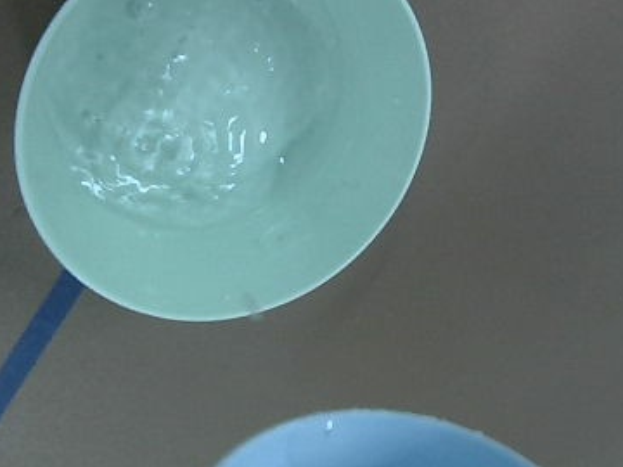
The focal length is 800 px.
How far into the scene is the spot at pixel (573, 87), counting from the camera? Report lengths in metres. 0.321
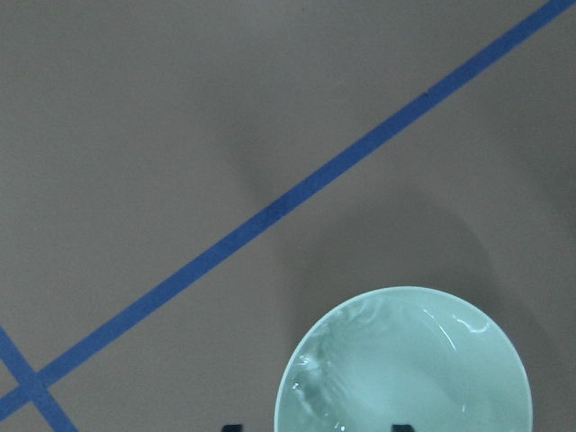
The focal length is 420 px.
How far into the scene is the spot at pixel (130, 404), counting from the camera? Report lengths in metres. 0.228
